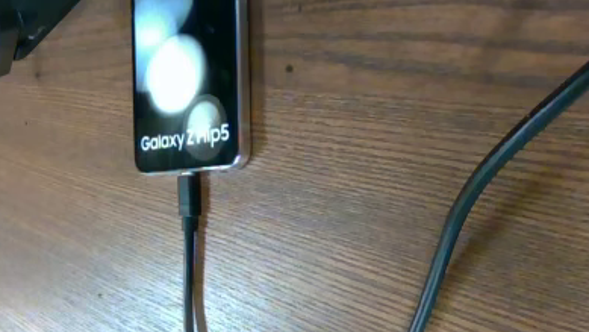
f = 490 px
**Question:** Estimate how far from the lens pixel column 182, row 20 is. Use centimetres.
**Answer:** 21.7 centimetres

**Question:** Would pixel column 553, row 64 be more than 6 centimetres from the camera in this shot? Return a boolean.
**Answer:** True

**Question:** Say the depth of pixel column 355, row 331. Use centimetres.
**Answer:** 17.1 centimetres

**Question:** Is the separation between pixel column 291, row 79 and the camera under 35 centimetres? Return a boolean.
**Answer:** True

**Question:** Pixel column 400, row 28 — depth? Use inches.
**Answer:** 6.5 inches

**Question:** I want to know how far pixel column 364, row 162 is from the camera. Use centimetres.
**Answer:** 17.1 centimetres

